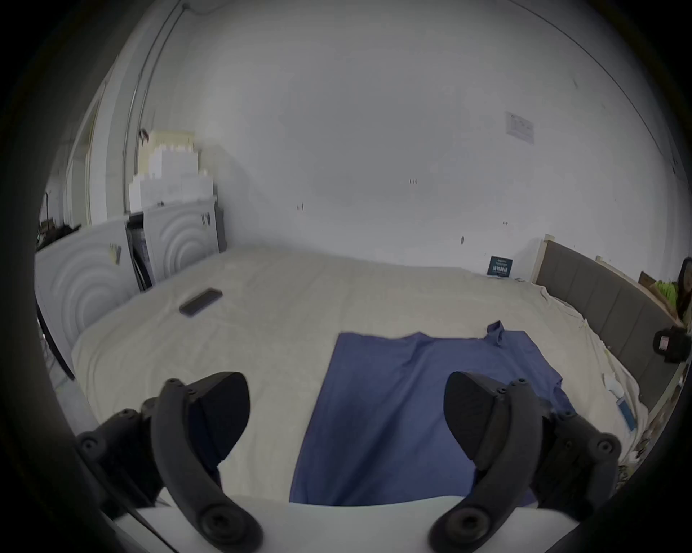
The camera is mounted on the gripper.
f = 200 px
The depth of pixel <364, 264> minus the depth of pixel <458, 421> comes out to 39 in.
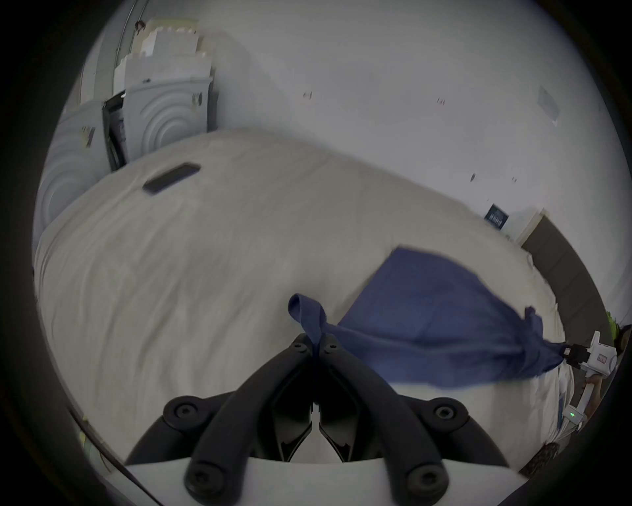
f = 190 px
The depth of pixel <374, 202> minus the depth of pixel <295, 266> comes out to 8 in.
